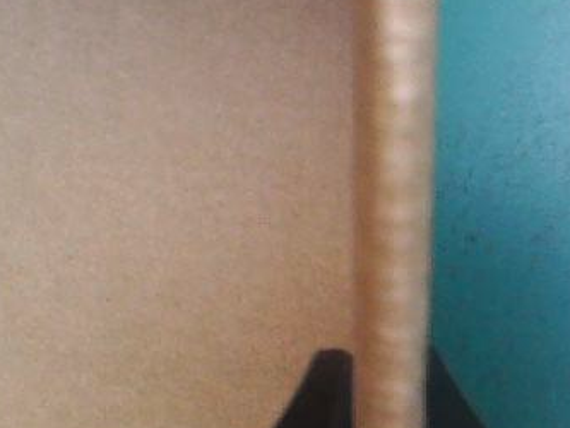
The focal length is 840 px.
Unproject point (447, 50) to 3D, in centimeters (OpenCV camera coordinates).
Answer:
(6.4, -6.5, 33.0)

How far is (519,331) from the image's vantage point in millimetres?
302

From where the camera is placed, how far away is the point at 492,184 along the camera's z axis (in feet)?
1.03

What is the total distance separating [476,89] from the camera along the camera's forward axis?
0.32 meters

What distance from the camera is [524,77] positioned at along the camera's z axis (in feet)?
1.03

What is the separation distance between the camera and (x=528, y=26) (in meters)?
0.32

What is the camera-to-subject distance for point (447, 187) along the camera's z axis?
0.32 m

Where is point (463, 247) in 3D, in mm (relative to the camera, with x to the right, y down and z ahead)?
(67, 13, 316)

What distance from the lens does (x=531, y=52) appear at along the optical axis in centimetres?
31.6

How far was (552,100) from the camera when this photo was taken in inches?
12.20

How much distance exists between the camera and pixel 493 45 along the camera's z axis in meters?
0.32
